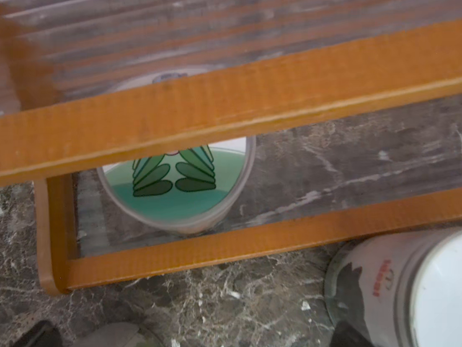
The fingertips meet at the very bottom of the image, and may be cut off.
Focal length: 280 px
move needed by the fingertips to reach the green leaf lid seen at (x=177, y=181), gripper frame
left: 0.3 inches, up: 0.9 inches and forward: 2.3 inches
